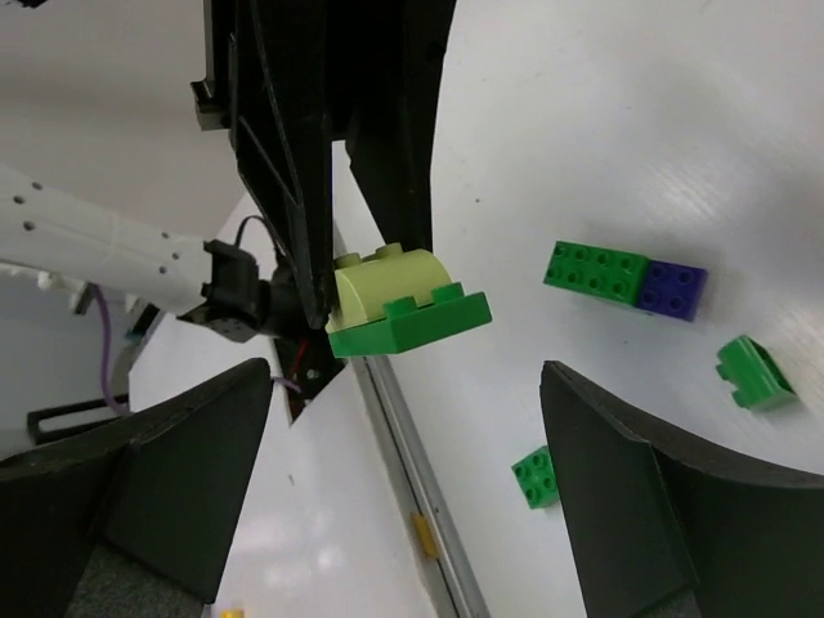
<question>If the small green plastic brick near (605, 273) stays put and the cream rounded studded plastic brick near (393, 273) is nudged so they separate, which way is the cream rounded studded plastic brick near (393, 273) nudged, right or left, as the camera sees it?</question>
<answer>left</answer>
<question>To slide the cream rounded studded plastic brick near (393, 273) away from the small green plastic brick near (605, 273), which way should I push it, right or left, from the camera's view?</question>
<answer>left</answer>
